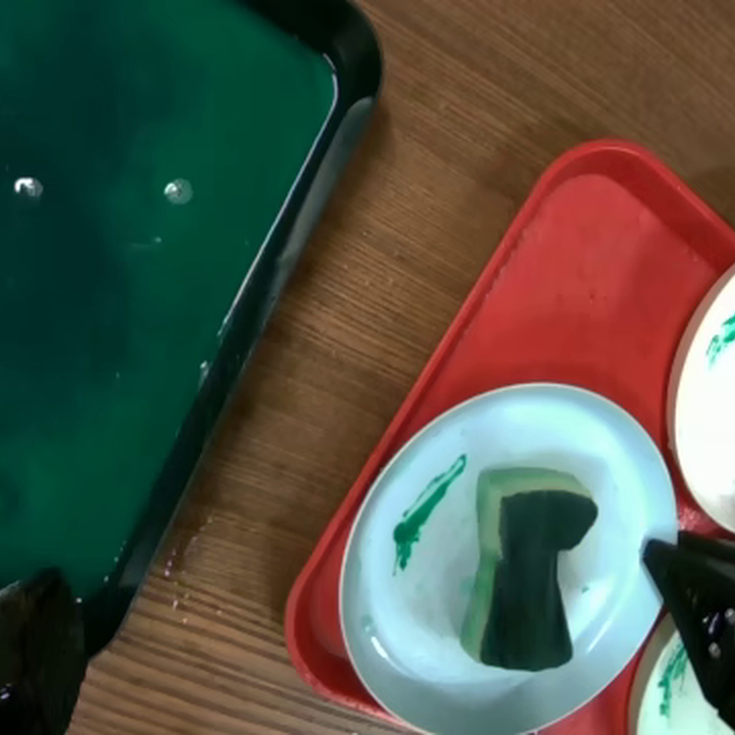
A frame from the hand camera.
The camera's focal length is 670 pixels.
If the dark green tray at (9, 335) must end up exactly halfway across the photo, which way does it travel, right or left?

Right.

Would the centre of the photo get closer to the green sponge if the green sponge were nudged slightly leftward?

Yes.

